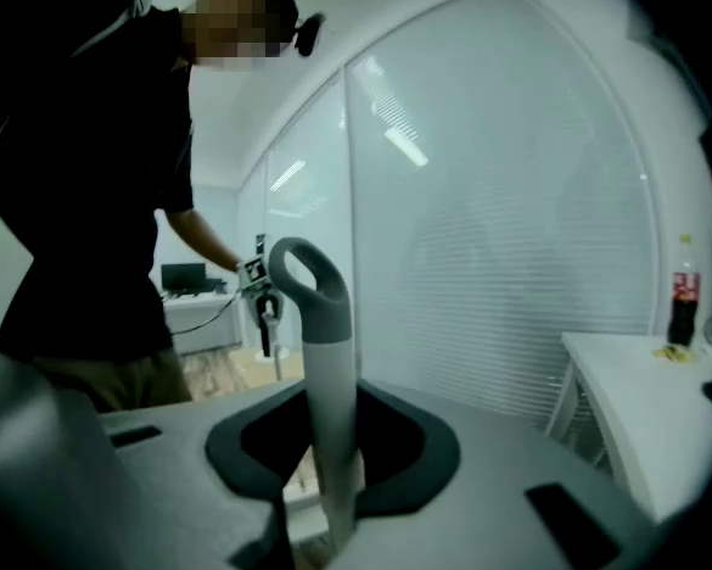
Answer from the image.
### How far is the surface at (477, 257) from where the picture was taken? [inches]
Around 21.4 in.

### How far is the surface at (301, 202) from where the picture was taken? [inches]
Around 46.8 in.

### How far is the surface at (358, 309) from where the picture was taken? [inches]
Around 35.9 in.

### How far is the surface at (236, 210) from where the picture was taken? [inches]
Around 97.7 in.

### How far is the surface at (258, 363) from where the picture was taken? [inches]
Around 43.8 in.

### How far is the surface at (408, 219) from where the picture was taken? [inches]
Around 27.7 in.

